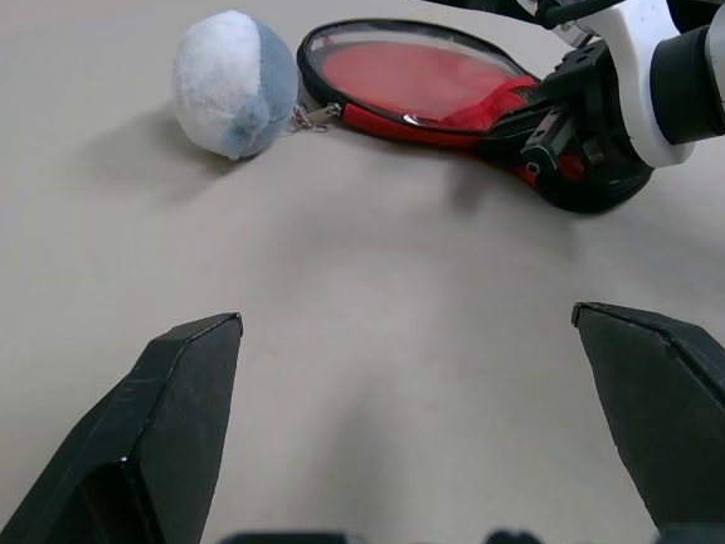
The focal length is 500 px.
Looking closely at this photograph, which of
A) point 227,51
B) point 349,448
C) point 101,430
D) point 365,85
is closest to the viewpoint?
point 101,430

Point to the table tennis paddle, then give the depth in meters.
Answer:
(408, 73), 0.367 meters

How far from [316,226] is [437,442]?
4.68 inches

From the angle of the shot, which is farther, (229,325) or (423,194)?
(423,194)

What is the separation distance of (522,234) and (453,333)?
86mm

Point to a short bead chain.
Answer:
(312, 116)

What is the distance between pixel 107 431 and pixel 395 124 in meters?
0.266

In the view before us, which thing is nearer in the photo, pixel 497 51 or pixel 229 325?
pixel 229 325

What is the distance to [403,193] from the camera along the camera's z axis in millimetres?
270

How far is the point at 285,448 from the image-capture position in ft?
0.503

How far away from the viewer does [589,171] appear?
253 millimetres

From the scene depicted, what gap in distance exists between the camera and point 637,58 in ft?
0.681

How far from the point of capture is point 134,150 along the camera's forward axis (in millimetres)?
264

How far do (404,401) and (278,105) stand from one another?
0.164 meters

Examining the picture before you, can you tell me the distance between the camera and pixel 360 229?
24.1cm

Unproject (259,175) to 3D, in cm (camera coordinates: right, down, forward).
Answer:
(-5.4, -5.1, 26.2)

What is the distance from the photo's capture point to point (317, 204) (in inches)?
9.91

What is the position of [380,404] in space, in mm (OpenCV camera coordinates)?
(6, 45, 169)

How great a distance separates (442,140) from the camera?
0.299m
